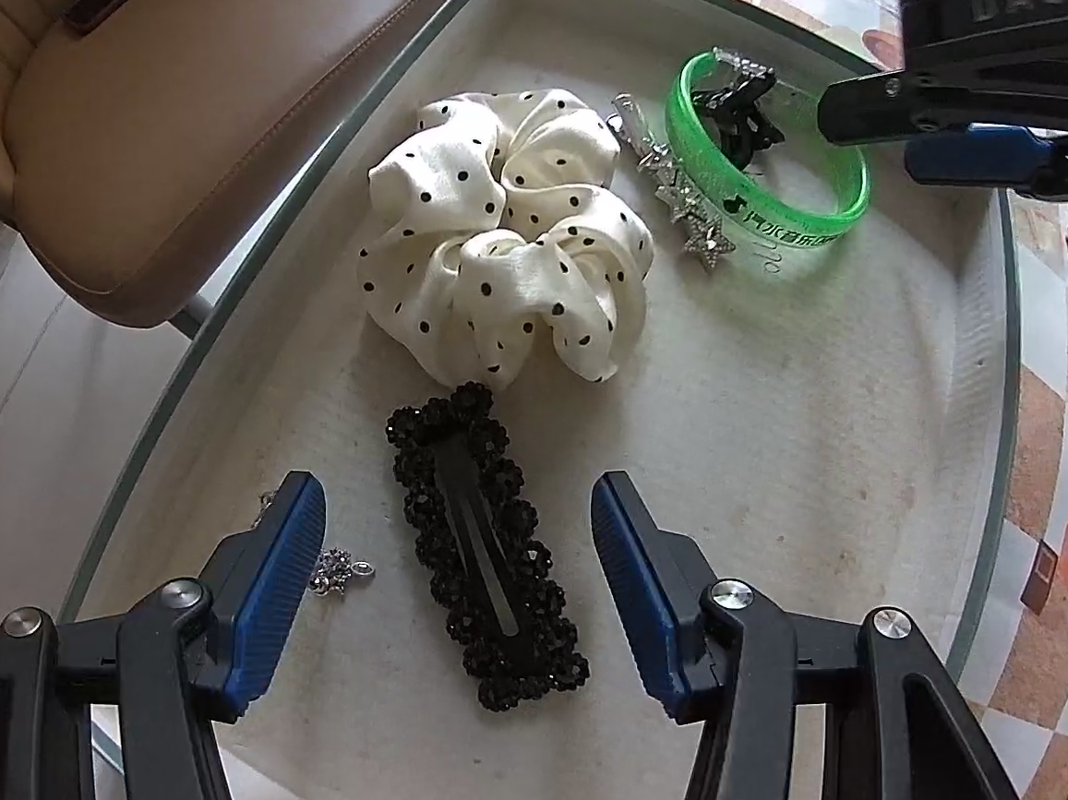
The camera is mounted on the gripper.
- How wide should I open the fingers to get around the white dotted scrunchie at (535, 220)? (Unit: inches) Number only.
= 2.8
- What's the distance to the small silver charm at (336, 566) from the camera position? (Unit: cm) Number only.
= 13.6
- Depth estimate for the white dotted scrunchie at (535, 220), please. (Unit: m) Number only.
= 0.141
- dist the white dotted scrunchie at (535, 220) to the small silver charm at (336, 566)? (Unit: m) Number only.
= 0.102
